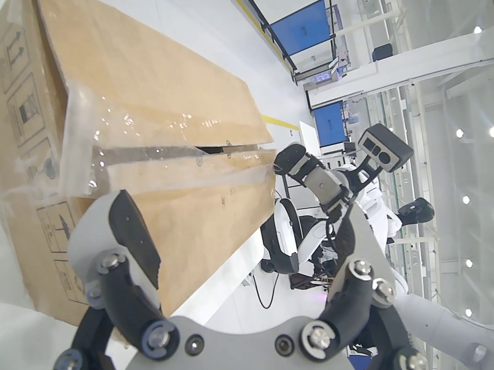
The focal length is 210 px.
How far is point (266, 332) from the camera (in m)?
0.061
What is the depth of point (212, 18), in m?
1.990
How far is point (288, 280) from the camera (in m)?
2.691
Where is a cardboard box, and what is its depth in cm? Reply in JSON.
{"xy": [85, 103], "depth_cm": 11.5}
